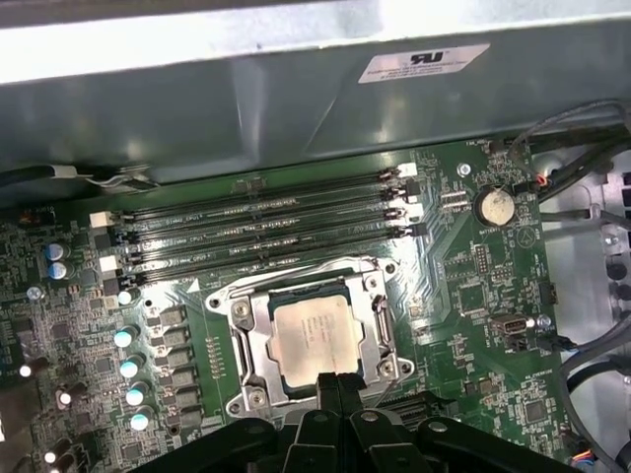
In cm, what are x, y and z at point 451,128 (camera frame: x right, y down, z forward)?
(6.4, -5.2, 18.2)

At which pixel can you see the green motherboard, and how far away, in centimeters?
(474, 286), 22.1 centimeters

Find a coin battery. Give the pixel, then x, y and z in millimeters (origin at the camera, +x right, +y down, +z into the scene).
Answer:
(496, 208), at (101, -18, 215)

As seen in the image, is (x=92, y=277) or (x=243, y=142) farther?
(x=92, y=277)

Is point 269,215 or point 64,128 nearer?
point 64,128

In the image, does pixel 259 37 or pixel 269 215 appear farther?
pixel 269 215

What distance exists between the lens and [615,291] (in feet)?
0.822

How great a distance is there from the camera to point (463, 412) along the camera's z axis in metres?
0.221

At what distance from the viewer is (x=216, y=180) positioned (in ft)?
0.649

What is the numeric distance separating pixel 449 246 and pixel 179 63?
19.2cm

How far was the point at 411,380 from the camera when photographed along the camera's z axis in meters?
0.216

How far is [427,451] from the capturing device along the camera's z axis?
0.106m

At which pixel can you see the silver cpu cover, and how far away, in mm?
(254, 335), 197 mm

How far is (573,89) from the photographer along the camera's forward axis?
0.153m

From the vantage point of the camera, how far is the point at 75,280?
190 millimetres

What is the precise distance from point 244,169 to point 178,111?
9.2cm

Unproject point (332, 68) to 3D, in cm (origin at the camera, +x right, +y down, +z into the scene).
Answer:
(0.5, -4.1, 9.2)

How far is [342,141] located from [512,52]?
0.270ft

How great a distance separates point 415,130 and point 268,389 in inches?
5.67

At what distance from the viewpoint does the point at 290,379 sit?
0.648 ft
